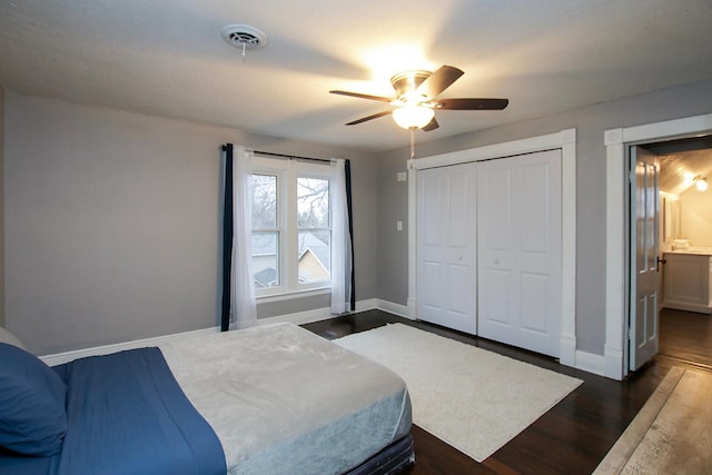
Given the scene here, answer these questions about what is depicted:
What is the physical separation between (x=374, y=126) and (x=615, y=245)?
8.46ft

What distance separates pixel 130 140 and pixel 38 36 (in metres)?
1.52

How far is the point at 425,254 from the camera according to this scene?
4789 mm

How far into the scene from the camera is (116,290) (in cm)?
347

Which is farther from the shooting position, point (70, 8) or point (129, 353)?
point (129, 353)

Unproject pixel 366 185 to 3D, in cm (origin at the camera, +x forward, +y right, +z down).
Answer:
(538, 16, -80)

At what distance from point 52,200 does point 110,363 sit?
6.63 ft

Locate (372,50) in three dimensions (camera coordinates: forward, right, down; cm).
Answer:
(218, 10, -115)

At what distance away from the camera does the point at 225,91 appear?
2902 mm

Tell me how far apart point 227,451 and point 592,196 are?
11.3 feet

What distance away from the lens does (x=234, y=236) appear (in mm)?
4047

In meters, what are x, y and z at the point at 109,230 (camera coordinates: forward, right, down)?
(3.43, -2.39, -0.06)

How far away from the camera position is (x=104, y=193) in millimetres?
3395

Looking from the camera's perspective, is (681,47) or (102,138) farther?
(102,138)

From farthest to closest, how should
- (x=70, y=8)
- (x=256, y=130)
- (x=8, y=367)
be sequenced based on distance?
(x=256, y=130)
(x=70, y=8)
(x=8, y=367)

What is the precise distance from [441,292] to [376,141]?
215 cm

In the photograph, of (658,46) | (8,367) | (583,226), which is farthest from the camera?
(583,226)

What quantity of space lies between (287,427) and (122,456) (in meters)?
0.58

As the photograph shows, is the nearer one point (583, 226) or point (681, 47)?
point (681, 47)

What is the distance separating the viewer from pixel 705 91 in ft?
8.63

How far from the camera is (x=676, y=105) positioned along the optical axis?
2750mm

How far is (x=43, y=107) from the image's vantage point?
310 centimetres

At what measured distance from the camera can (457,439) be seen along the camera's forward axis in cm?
222
